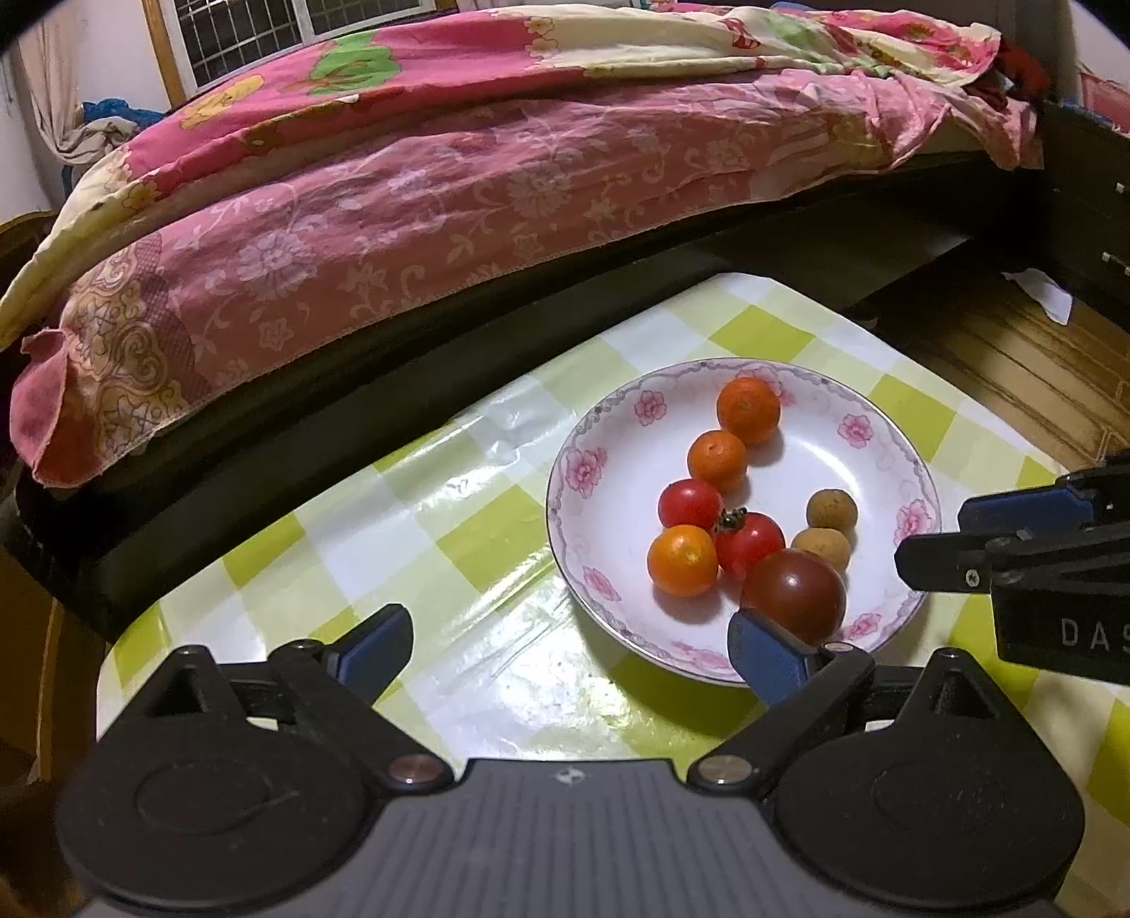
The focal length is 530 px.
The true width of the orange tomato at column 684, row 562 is 1in.
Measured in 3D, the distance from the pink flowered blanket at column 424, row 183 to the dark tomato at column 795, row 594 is 11in.
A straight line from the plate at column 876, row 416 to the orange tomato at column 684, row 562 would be 5in long.
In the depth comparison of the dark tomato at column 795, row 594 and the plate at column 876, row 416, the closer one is the dark tomato.
